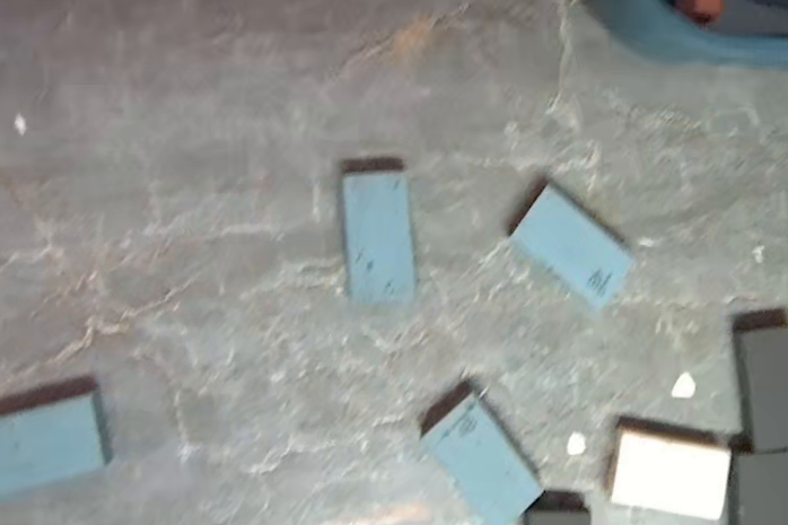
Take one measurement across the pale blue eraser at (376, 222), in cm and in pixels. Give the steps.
Physical size ≈ 4.6 cm
Opposite edges: (373, 170), (382, 302)
Size in the image = sqrt((382 - 373)^2 + (302 - 170)^2) = 132 px
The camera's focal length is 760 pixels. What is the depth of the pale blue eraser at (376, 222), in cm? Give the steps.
Distance = focal length * physical size / size in the image = 760 * 4.6 / 132 = 26.5 cm
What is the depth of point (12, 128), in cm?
27.3
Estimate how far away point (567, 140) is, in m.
0.303
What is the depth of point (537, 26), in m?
0.304
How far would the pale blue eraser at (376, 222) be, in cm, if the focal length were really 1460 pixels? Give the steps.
Distance = focal length * physical size / size in the image = 1460 * 4.6 / 132 = 50.9 cm
